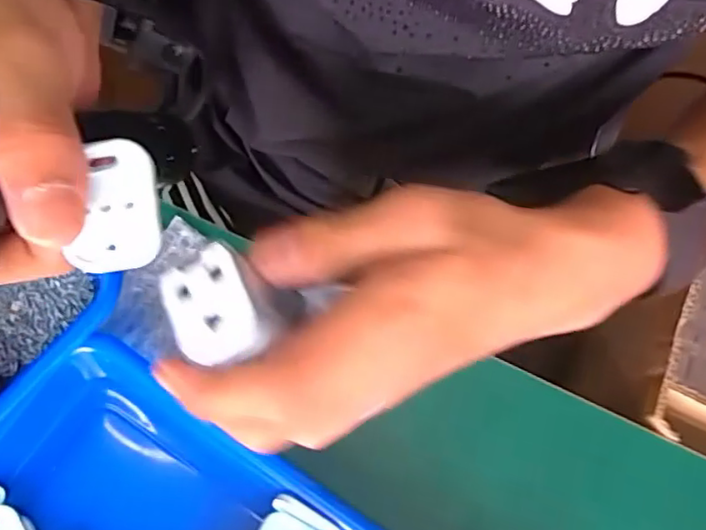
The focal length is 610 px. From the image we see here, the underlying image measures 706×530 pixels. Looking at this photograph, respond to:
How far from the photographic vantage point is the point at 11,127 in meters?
0.16

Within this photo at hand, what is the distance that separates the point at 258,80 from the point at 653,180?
7.59 inches

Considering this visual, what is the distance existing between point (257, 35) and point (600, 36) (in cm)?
16.7

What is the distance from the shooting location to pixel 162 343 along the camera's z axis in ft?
1.13

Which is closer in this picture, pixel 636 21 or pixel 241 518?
pixel 636 21

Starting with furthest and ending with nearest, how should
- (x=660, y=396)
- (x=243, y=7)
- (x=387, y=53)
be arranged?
1. (x=660, y=396)
2. (x=243, y=7)
3. (x=387, y=53)

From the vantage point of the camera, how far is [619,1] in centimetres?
21.5

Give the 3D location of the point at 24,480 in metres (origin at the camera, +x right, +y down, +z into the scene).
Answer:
(-0.182, 0.119, 0.310)

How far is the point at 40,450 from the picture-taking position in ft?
1.04

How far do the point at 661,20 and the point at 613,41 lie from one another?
17 mm

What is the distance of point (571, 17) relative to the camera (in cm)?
22.5

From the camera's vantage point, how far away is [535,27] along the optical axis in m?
0.23

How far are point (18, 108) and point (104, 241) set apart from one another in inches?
1.69

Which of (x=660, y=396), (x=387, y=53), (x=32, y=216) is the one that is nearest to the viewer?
(x=32, y=216)

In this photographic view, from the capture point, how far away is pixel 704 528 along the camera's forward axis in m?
0.37

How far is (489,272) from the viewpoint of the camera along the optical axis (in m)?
0.22

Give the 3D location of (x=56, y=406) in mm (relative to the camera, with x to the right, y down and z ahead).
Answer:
(-165, 78, 315)

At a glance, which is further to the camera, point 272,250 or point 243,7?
point 243,7

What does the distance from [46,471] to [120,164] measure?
220 mm

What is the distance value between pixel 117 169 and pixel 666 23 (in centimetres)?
18.6

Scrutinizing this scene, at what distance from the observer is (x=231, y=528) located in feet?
1.04

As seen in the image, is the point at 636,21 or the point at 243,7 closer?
the point at 636,21

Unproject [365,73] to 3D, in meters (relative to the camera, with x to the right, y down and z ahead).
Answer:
(0.004, -0.091, 0.298)
